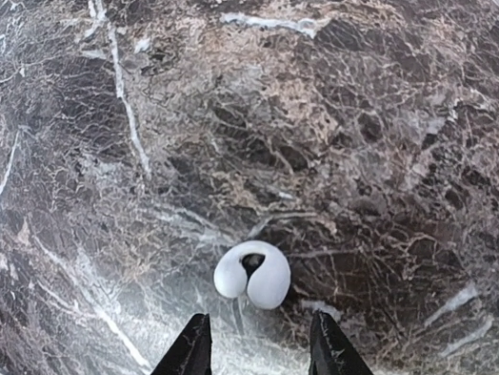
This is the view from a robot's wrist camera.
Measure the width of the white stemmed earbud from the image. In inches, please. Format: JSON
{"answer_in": 0.7}

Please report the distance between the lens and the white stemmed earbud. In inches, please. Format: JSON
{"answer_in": 4.0}

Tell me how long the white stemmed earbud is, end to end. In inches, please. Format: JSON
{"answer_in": 1.0}

